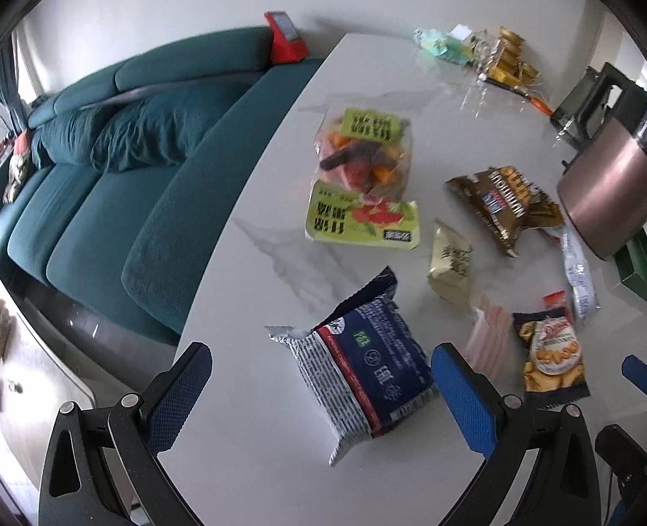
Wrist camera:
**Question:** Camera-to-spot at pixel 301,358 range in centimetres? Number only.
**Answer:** 11.0

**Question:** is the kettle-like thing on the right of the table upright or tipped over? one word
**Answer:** upright

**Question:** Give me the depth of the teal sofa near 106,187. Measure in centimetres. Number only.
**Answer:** 69.6

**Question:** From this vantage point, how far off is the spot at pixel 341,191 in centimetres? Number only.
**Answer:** 15.7

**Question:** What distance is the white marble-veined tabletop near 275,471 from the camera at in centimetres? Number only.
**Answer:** 10.7

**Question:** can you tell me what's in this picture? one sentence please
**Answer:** a robot's grippers reach over a pale marble-look table scattered with snack packets and a bag of fruit, with a teal sofa off to the left.

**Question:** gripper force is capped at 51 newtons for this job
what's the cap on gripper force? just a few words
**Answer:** 51 newtons

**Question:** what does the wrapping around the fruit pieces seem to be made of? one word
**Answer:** plastic

